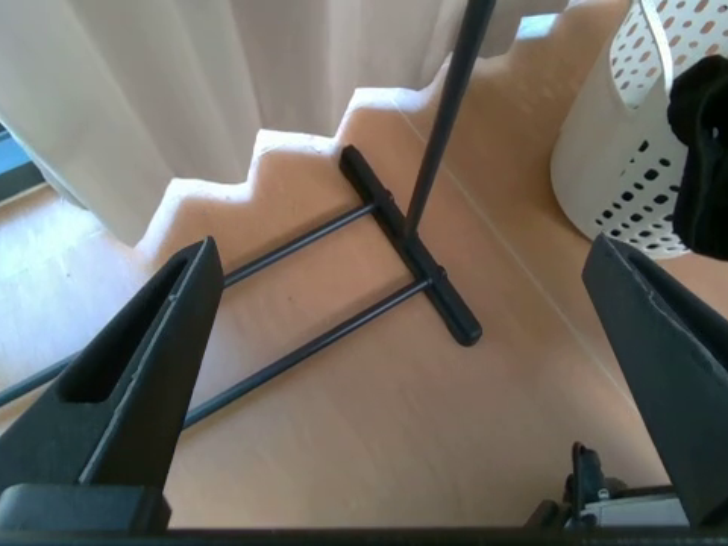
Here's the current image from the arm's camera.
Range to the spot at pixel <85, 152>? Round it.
61 centimeters

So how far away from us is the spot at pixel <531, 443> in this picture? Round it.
75 centimeters

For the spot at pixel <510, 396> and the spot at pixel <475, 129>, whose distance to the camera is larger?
the spot at pixel <475, 129>

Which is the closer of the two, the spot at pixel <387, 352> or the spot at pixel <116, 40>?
the spot at pixel <116, 40>

